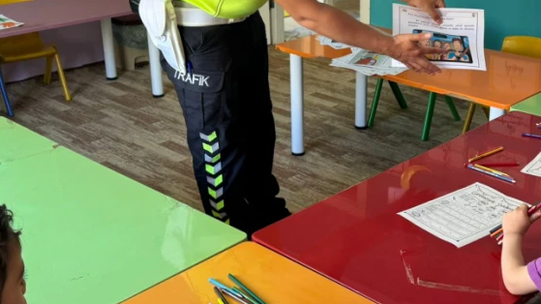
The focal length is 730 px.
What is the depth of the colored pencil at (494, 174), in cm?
206.2
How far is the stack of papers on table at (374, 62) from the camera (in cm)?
311.1
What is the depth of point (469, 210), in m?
1.828
